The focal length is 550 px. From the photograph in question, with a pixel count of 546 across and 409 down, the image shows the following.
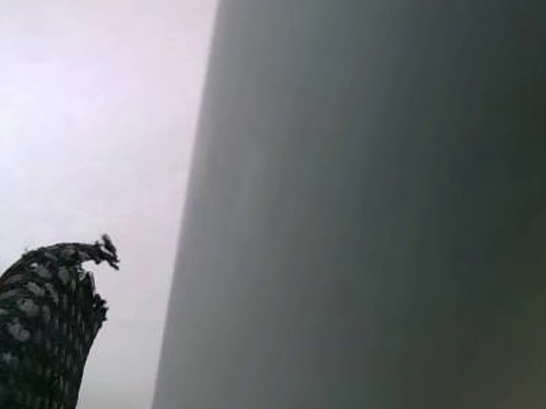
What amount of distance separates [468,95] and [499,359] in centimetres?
3.1

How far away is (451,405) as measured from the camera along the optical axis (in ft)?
0.214

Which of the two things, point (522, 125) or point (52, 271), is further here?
point (52, 271)

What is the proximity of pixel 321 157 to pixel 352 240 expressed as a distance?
1.0 centimetres

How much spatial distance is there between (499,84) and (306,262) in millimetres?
28

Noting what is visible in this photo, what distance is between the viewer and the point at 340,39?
0.060m

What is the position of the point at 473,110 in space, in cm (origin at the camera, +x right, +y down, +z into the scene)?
(2.0, -0.9, 5.7)

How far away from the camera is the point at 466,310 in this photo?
6.3cm

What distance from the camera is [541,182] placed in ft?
0.193

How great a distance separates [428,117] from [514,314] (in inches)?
0.97

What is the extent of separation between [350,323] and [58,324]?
0.044 meters

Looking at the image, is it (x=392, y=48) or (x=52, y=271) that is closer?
(x=392, y=48)

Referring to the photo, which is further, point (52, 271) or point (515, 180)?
point (52, 271)

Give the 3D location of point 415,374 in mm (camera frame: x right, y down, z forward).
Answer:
(17, 20, 65)

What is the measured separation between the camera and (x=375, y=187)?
0.062 m

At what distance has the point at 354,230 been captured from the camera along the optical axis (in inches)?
2.51

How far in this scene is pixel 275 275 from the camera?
0.069 meters

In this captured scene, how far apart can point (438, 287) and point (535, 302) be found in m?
0.011

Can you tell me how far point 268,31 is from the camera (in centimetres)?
6.6

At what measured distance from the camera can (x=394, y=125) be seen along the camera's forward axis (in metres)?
0.060

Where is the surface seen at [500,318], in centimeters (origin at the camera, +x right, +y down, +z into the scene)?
(2.5, 1.3, 6.3)
